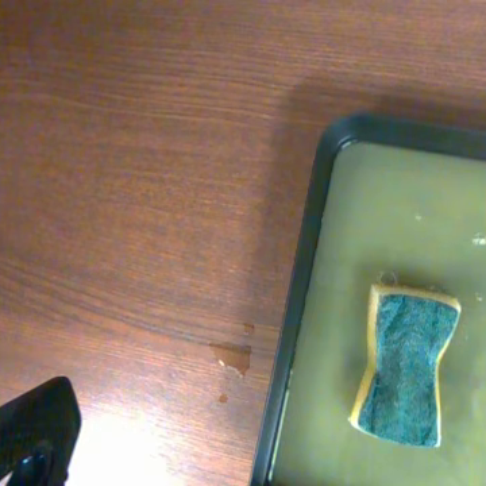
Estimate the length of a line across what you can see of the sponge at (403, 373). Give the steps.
Actual span ~ 9.4 cm
Endpoints: (393, 441), (417, 289)
Apparent span = sqrt((417 - 393)**2 + (441 - 289)**2) = 154 px
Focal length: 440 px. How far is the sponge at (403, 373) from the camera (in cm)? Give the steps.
Depth = focal length * actual span / apparent span = 440 * 9.4 / 154 = 26.9 cm
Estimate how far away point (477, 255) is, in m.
0.29
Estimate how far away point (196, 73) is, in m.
0.33
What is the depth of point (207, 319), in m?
0.32
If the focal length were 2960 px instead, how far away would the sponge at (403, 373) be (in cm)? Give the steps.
Depth = focal length * actual span / apparent span = 2960 * 9.4 / 154 = 180.7 cm
